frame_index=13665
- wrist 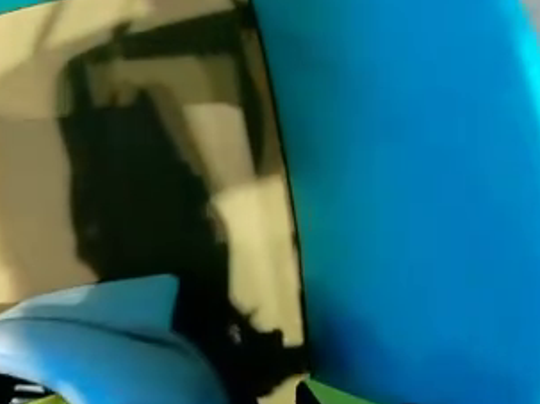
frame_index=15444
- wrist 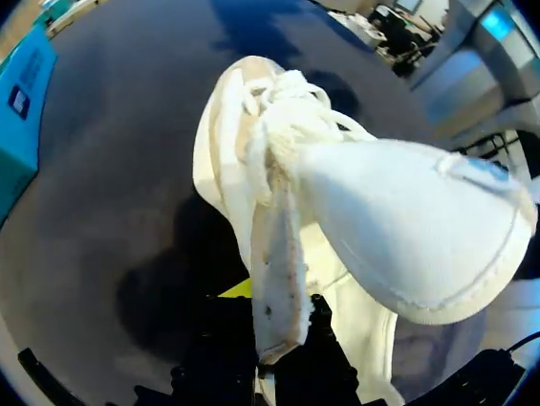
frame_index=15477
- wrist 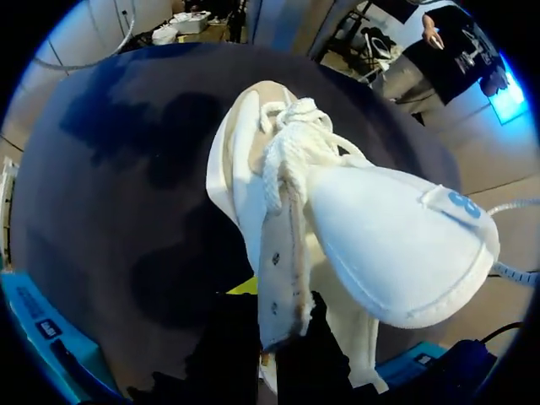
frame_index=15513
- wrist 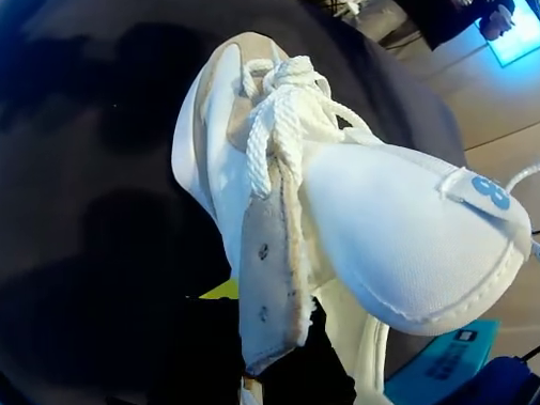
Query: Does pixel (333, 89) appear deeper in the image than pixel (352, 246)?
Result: Yep
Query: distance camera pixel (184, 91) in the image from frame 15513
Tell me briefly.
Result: It's roughly 17.2cm from the lens.
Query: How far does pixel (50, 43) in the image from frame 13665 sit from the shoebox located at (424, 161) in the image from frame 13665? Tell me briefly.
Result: 18.1cm or so.
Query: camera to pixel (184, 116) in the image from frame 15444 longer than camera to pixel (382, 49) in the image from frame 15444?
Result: Nope
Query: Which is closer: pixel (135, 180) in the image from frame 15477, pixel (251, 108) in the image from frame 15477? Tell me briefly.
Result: Pixel (251, 108) in the image from frame 15477, I think.
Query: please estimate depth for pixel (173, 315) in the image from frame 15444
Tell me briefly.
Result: Somewhere near 15.1cm.
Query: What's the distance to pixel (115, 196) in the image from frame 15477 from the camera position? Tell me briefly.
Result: 18.2cm.
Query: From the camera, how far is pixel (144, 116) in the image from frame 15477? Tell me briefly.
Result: Around 20.6cm.
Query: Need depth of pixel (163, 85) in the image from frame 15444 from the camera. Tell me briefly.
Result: Its depth is about 19.4cm.
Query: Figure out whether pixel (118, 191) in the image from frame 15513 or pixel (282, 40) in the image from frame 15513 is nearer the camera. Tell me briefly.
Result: Pixel (118, 191) in the image from frame 15513 is closer.
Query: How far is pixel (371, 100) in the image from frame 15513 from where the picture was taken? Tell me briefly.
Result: Pixel (371, 100) in the image from frame 15513 sits about 29.5cm away.
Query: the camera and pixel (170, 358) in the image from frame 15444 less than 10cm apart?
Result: Nope
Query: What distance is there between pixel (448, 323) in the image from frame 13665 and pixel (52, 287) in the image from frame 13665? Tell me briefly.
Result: They're about 15.7cm apart.
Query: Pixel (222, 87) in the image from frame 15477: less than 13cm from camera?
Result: Nope
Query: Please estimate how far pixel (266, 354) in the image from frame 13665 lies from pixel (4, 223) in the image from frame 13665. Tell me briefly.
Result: Estimated: 14.2cm.
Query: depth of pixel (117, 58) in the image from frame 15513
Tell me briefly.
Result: 14.4cm from the camera.
